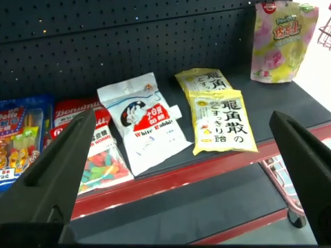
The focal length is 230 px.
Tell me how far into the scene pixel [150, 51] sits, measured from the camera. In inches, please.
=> By my estimate, pixel [150, 51] is 22.9 inches from the camera.
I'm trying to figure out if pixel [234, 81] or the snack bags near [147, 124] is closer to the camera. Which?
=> Of pixel [234, 81] and the snack bags near [147, 124], nearest the camera position is the snack bags near [147, 124].
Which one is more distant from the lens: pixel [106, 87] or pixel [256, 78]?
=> Of pixel [106, 87] and pixel [256, 78], the more distant from the viewpoint is pixel [256, 78].
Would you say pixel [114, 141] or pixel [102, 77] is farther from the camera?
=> In terms of distance to the camera, between pixel [114, 141] and pixel [102, 77] the larger belongs to pixel [102, 77].
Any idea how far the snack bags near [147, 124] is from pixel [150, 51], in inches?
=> Going straight from the snack bags near [147, 124] to pixel [150, 51] covers 8.4 inches.
